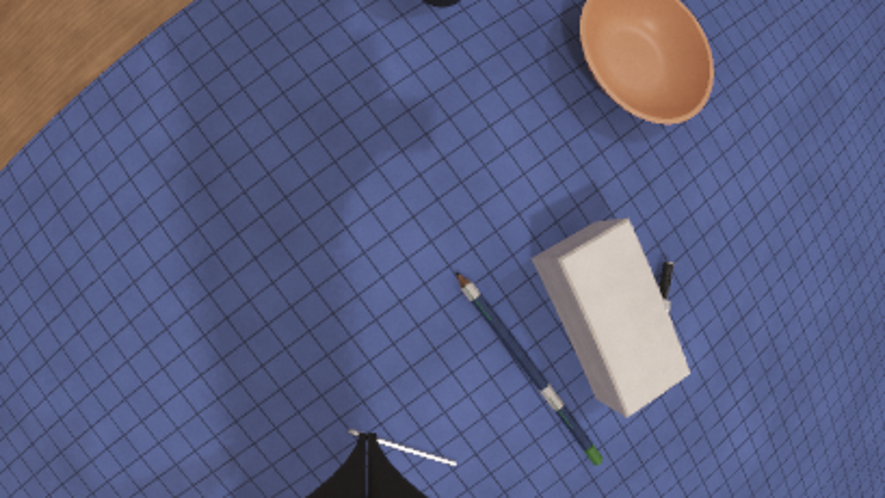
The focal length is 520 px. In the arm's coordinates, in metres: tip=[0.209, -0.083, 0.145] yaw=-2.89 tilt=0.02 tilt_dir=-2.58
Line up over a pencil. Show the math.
Pencil: pixel (529, 369)
Spot straight below the gripper: (363, 365)
Error right in the picture ≈ 0.090 m
Error up in the picture ≈ -0.002 m
Picture right, in the arm's axes = (cos(yaw), sin(yaw)) = (cos(-2.89), sin(-2.89)) = (-0.969, -0.249)
Picture up, in the arm's axes = (-sin(yaw), cos(yaw)) = (0.249, -0.969)
Move = error right * picture right + error up * picture up = 0.090 * (-0.969, -0.249) + (-0.002) * (0.249, -0.969) = (-0.088, -0.020) m
New position = tip + move = (0.209, -0.083) + (-0.088, -0.020) = (0.121, -0.103) m
Length of the move = sqrt((-0.088)^2 + (-0.020)^2) = 0.090 m
Lined up already (within 0.02 m)? 0.090 >= 0.02, so no
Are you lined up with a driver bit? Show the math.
Driver bit: pixel (410, 449)
Spot straight below the gripper: (363, 365)
Error right in the picture ≈ 0.025 m
Error up in the picture ≈ -0.047 m
Picture right, in the arm's axes = (cos(yaw), sin(yaw)) = (cos(-2.89), sin(-2.89)) = (-0.969, -0.249)
Picture up, in the arm's axes = (-sin(yaw), cos(yaw)) = (0.249, -0.969)
Move = error right * picture right + error up * picture up = 0.025 * (-0.969, -0.249) + (-0.047) * (0.249, -0.969) = (-0.036, 0.039) m
New position = tip + move = (0.209, -0.083) + (-0.036, 0.039) = (0.173, -0.044) m
Length of the move = sqrt((-0.036)^2 + 0.039^2) = 0.053 m
Lined up (within 0.02 m)? 0.053 >= 0.02, so no
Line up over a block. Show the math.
Block: pixel (613, 315)
Spot straight below the gripper: (363, 365)
Error right in the picture ≈ 0.122 m
Error up in the picture ≈ 0.032 m
Picture right, in the arm's axes = (cos(yaw), sin(yaw)) = (cos(-2.89), sin(-2.89)) = (-0.969, -0.249)
Picture up, in the arm's axes = (-sin(yaw), cos(yaw)) = (0.249, -0.969)
Move = error right * picture right + error up * picture up = 0.122 * (-0.969, -0.249) + 0.032 * (0.249, -0.969) = (-0.110, -0.061) m
New position = tip + move = (0.209, -0.083) + (-0.110, -0.061) = (0.099, -0.144) m
Length of the move = sqrt((-0.110)^2 + (-0.061)^2) = 0.126 m
Lined up already (within 0.02 m)? 0.126 >= 0.02, so no
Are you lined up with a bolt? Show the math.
Bolt: pixel (667, 282)
Spot straight below the gripper: (363, 365)
Error right in the picture ≈ 0.176 m
Error up in the picture ≈ 0.047 m
Picture right, in the arm's axes = (cos(yaw), sin(yaw)) = (cos(-2.89), sin(-2.89)) = (-0.969, -0.249)
Picture up, in the arm's axes = (-sin(yaw), cos(yaw)) = (0.249, -0.969)
Move = error right * picture right + error up * picture up = 0.176 * (-0.969, -0.249) + 0.047 * (0.249, -0.969) = (-0.159, -0.089) m
New position = tip + move = (0.209, -0.083) + (-0.159, -0.089) = (0.050, -0.172) m
Length of the move = sqrt((-0.159)^2 + (-0.089)^2) = 0.182 m
Lined up (within 0.02 m)? 0.182 >= 0.02, so no
